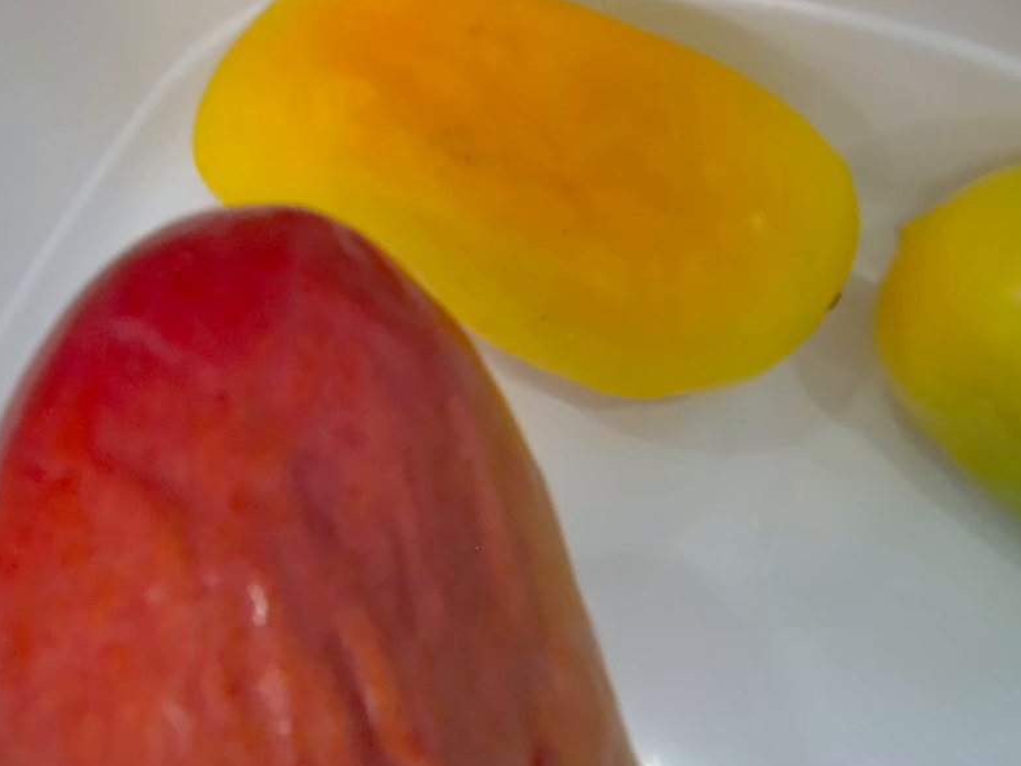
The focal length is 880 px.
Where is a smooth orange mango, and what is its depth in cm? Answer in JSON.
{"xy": [617, 210], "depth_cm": 15.2}
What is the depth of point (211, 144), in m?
0.171
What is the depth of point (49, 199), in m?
0.185
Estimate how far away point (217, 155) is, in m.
0.170
